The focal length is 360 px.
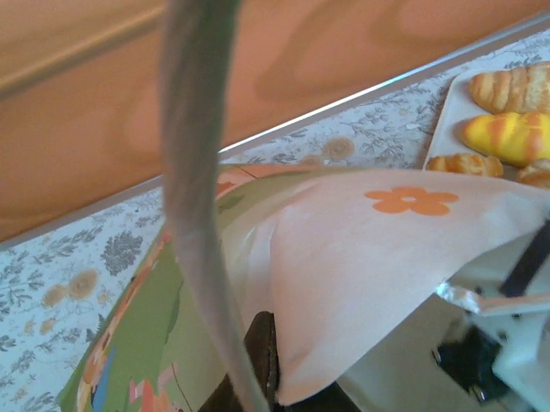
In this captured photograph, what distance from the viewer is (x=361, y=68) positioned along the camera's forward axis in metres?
0.498

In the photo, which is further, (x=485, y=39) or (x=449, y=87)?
(x=485, y=39)

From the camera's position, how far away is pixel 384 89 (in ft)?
1.615

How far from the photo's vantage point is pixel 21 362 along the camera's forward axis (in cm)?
39.1

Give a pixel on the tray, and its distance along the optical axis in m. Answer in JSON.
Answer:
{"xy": [443, 125], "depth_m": 0.418}

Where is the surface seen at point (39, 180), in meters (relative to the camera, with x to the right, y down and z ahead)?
(-0.330, -0.036, 0.491)

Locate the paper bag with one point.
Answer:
[370,290]

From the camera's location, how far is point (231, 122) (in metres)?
0.507

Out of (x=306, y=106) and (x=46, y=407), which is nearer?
(x=46, y=407)

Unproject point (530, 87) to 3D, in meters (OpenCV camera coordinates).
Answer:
(0.265, -0.123, 0.370)

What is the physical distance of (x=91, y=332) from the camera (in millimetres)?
391

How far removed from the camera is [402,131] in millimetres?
439

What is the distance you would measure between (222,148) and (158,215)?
0.137m

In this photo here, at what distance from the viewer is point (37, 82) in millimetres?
395

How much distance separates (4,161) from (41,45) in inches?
6.94

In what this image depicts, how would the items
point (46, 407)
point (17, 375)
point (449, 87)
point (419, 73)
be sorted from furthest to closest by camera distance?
point (419, 73)
point (449, 87)
point (17, 375)
point (46, 407)

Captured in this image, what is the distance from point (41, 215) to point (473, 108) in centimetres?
61.7

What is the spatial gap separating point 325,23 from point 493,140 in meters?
0.239

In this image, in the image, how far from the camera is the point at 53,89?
15.97 inches
